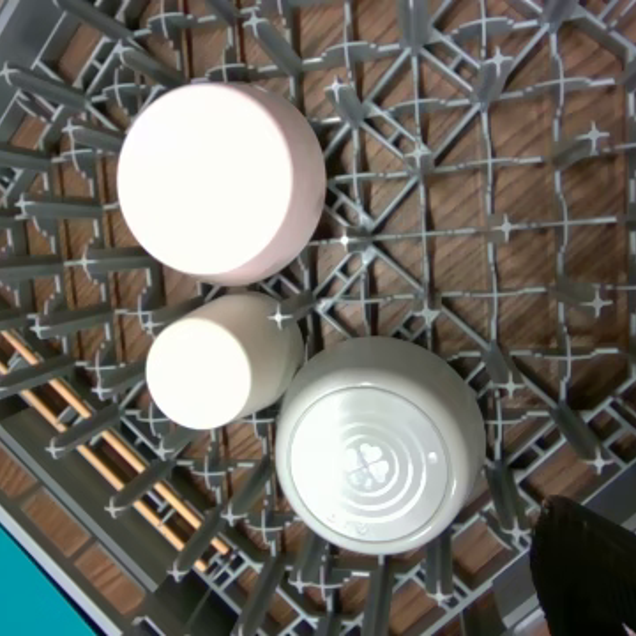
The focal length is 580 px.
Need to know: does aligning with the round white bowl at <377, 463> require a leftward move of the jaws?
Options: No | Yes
No
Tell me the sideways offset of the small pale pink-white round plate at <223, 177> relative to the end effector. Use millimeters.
left 19 millimeters
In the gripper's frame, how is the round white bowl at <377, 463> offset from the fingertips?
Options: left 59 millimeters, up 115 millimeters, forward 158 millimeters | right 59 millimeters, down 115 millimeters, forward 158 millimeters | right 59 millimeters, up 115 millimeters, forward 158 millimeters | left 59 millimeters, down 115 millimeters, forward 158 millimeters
right 59 millimeters, down 115 millimeters, forward 158 millimeters
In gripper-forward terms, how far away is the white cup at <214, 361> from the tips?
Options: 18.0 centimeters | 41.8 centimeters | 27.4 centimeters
18.0 centimeters
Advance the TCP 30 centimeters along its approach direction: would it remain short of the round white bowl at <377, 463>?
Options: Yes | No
No
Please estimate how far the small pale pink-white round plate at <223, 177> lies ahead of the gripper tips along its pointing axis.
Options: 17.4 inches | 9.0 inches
9.0 inches
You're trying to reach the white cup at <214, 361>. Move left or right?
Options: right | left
left
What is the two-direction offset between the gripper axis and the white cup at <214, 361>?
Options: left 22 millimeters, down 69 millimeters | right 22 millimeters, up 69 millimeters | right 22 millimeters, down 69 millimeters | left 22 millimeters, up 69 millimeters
left 22 millimeters, down 69 millimeters
